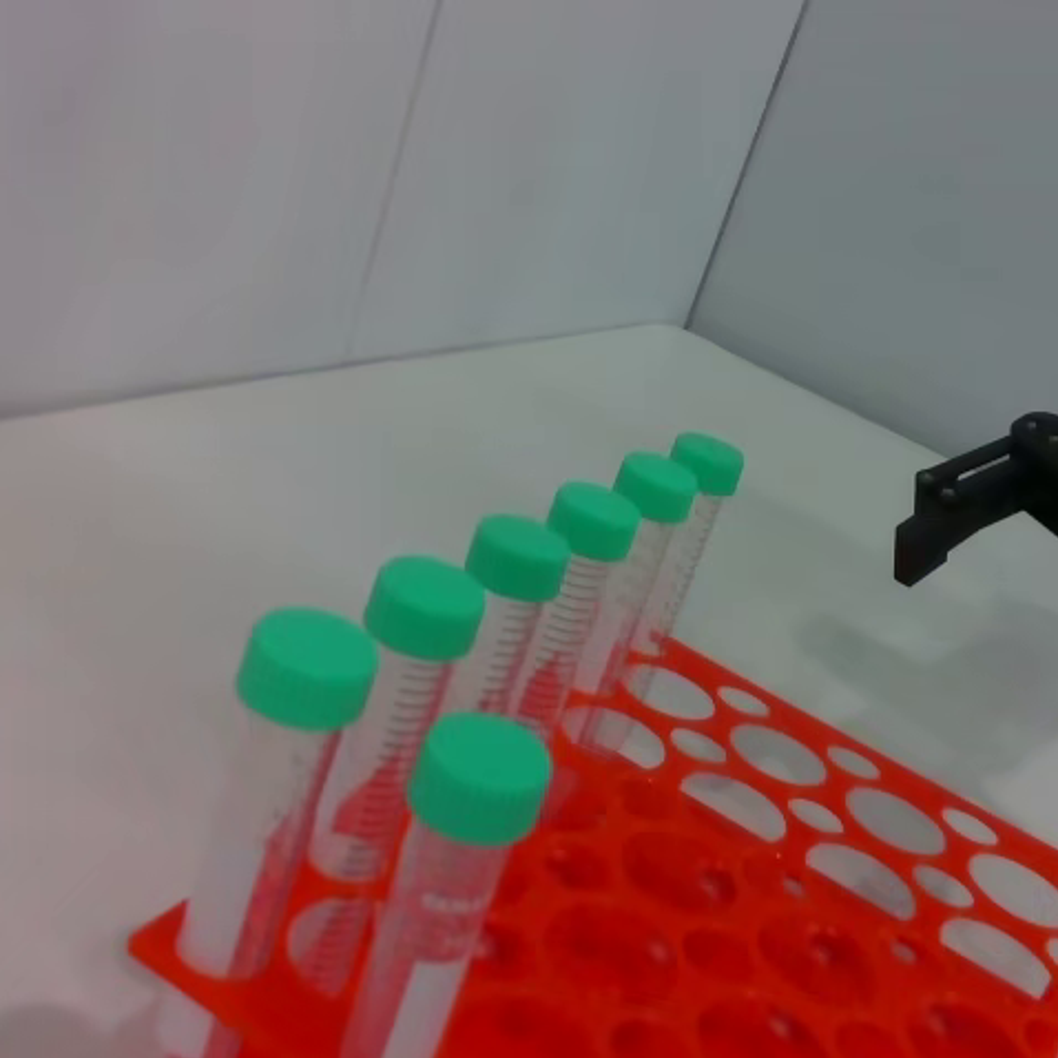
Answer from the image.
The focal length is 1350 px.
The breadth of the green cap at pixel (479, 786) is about 1.9 centimeters.
